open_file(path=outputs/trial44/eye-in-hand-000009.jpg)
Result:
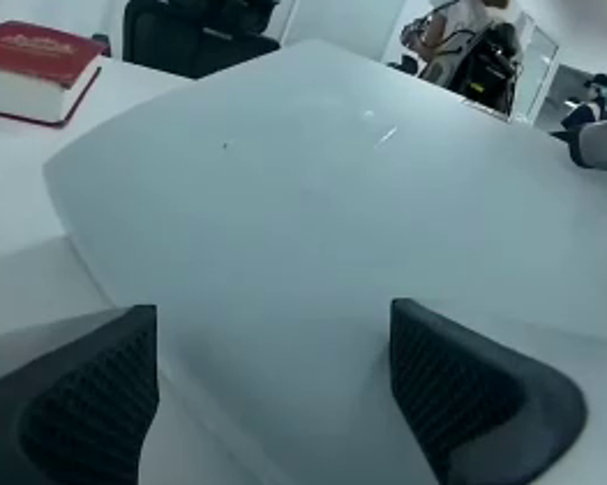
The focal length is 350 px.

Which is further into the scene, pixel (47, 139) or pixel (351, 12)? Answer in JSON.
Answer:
{"value": "pixel (351, 12)"}
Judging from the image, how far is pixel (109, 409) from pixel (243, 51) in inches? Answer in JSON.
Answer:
{"value_in": 43.5}
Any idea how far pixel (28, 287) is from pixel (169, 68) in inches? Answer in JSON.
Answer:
{"value_in": 41.4}
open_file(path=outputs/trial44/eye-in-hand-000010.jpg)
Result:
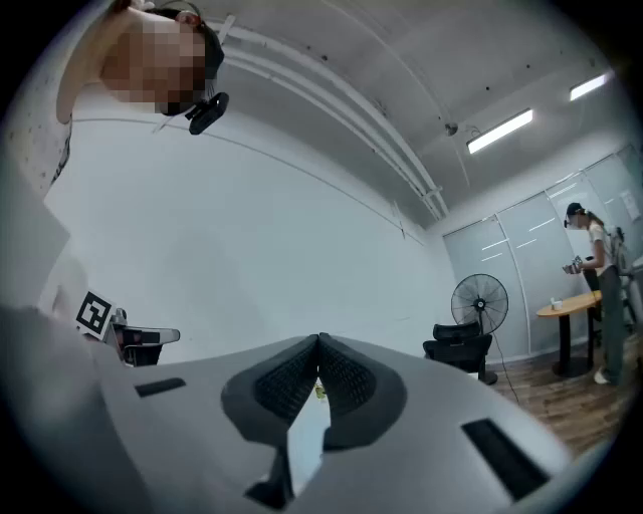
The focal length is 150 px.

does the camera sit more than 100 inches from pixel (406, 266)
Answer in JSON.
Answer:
{"value": false}
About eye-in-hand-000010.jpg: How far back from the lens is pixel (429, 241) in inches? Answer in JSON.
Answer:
{"value_in": 100.1}
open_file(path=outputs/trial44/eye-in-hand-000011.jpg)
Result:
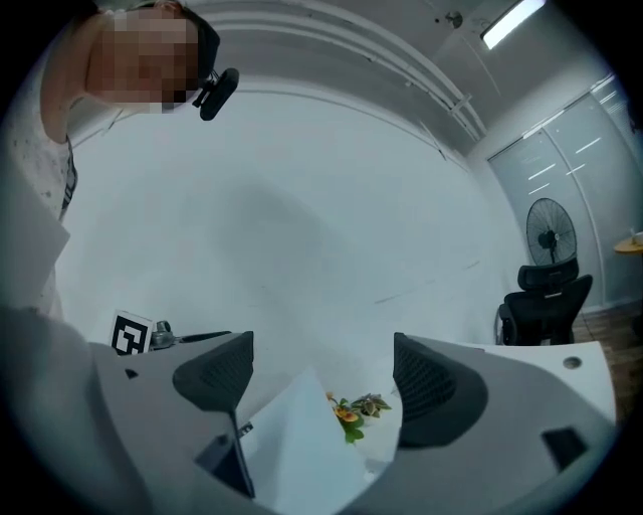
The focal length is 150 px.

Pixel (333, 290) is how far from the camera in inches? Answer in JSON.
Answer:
{"value_in": 15.5}
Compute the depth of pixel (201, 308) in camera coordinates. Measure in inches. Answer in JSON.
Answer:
{"value_in": 11.1}
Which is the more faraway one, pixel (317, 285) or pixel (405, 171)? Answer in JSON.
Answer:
{"value": "pixel (405, 171)"}
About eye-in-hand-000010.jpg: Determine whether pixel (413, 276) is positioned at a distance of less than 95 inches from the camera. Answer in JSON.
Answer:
{"value": true}
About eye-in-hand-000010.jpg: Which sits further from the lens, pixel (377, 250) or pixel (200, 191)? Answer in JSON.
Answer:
{"value": "pixel (377, 250)"}
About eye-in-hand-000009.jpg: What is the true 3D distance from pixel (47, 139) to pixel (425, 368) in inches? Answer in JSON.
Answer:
{"value_in": 13.5}
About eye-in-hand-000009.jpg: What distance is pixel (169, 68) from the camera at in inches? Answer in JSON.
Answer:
{"value_in": 38.6}
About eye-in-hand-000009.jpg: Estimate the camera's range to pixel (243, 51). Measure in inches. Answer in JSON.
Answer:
{"value_in": 38.1}
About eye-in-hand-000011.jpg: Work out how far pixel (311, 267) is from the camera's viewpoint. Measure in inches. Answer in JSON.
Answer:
{"value_in": 15.4}
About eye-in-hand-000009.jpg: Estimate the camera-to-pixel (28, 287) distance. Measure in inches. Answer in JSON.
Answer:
{"value_in": 6.4}
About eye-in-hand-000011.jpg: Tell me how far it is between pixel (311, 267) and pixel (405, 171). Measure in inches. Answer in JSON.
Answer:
{"value_in": 29.1}
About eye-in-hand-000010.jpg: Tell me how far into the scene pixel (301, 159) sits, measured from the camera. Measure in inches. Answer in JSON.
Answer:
{"value_in": 41.6}
